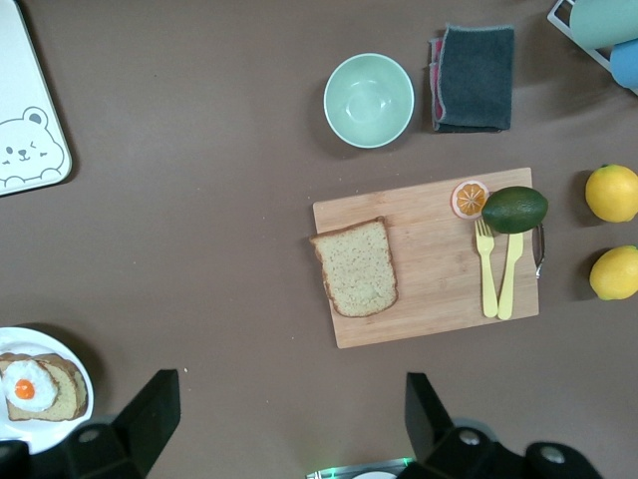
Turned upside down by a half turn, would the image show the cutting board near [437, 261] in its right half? No
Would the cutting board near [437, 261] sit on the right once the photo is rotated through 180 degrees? No
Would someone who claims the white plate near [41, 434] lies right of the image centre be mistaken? Yes
